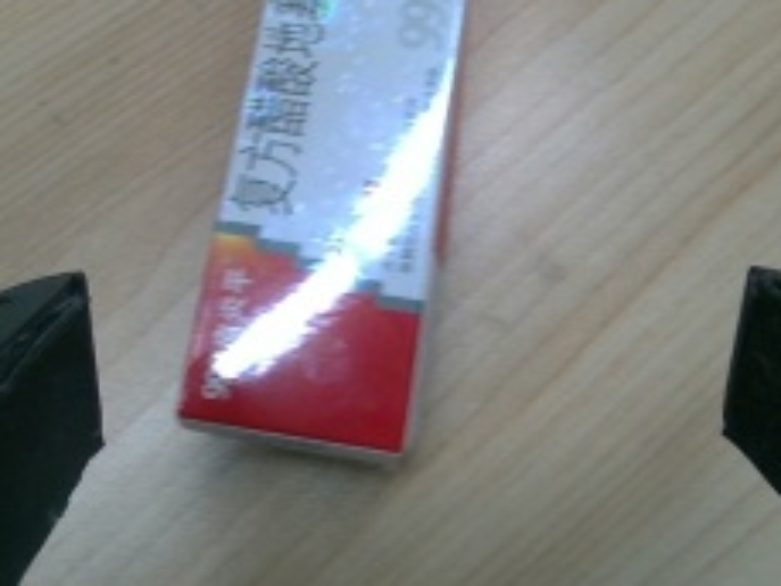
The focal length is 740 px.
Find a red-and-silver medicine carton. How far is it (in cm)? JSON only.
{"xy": [312, 321], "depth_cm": 12.8}
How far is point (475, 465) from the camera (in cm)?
14.2
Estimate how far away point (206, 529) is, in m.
0.141
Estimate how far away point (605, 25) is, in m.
0.169
